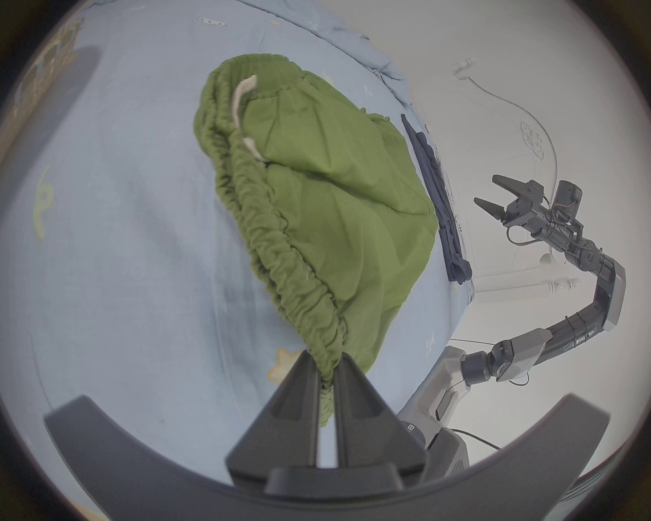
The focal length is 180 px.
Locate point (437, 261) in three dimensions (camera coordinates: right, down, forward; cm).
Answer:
(28.0, 0.4, 39.1)

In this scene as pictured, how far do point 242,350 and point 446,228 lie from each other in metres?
0.565

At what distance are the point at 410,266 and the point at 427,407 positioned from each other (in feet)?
0.895

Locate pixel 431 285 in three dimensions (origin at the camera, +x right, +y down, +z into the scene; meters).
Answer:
(0.222, 0.052, 0.333)

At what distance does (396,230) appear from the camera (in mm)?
230

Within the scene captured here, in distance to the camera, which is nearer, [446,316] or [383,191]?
[383,191]

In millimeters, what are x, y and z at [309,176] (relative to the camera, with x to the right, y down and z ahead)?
(-13, -69, 136)

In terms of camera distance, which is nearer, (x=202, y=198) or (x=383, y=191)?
(x=202, y=198)

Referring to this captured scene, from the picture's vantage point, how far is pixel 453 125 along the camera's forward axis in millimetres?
704

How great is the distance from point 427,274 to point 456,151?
90.4 cm

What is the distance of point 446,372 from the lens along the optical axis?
0.323 metres

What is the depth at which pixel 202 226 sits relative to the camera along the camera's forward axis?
99mm

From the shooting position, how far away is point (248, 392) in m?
0.097

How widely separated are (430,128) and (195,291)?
132.2cm

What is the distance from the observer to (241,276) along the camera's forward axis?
0.365ft

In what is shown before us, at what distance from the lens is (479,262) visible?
27.34 inches

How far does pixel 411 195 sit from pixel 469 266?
1.671 feet

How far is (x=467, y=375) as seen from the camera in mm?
308

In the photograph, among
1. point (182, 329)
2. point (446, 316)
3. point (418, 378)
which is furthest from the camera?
point (446, 316)

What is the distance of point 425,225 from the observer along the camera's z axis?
11.17 inches

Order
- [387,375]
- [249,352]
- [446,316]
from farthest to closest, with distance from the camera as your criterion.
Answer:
[446,316], [387,375], [249,352]

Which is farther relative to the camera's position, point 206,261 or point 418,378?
point 418,378

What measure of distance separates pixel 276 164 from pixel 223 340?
0.421 feet
